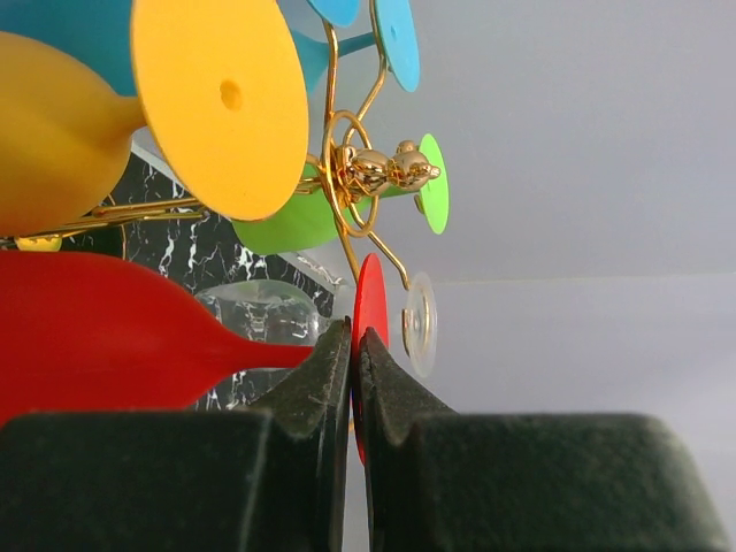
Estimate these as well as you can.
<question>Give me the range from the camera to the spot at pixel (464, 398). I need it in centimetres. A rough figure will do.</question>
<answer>The spot at pixel (464, 398) sits about 72 cm away.</answer>
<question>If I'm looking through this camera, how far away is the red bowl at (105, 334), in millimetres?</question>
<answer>It's roughly 153 mm from the lens.</answer>
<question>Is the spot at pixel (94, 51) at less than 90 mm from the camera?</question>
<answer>no</answer>
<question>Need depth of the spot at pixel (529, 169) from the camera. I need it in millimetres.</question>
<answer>Roughly 509 mm from the viewpoint.</answer>
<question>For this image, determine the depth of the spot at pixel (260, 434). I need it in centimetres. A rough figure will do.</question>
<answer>3 cm, roughly.</answer>
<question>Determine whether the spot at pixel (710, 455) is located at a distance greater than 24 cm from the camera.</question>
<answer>yes</answer>
